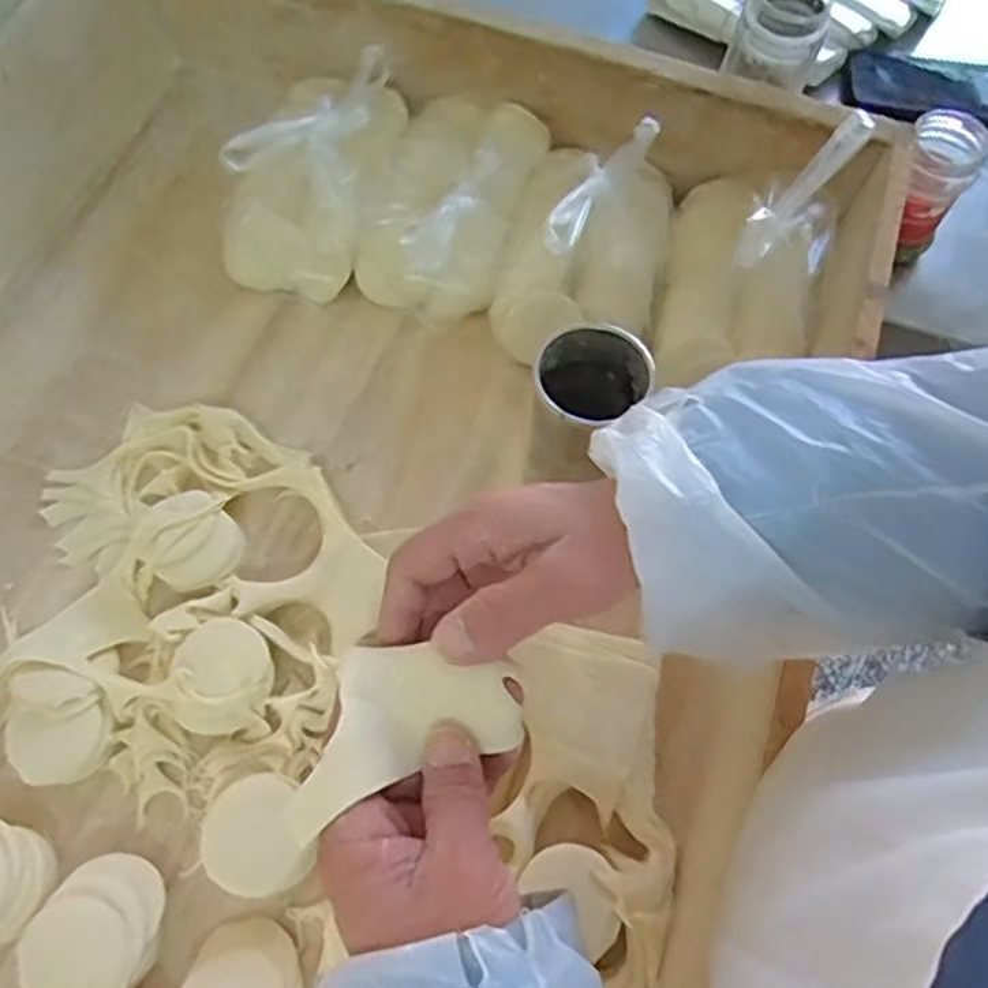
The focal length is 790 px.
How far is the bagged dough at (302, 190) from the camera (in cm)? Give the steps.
Opposite edges: (368, 46), (276, 292)
True size ~ 20.8 cm
Apparent size = sqrt((368 - 276)**2 + (292 - 46)**2) = 263 px
Distance from the camera = focal length * true size / apparent size = 790 * 20.8 / 263 = 62.5 cm
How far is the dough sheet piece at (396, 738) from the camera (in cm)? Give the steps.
Opposite edges: (291, 812), (521, 706)
True size ~ 9.8 cm
Apparent size = sqrt((521 - 291)**2 + (812 - 706)**2) = 253 px
Distance from the camera = focal length * true size / apparent size = 790 * 9.8 / 253 = 30.6 cm
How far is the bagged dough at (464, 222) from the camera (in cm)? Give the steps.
Opposite edges: (506, 101), (424, 315)
True size ~ 18.3 cm
Apparent size = sqrt((506 - 424)**2 + (315 - 101)**2) = 229 px
Distance from the camera = focal length * true size / apparent size = 790 * 18.3 / 229 = 63.1 cm
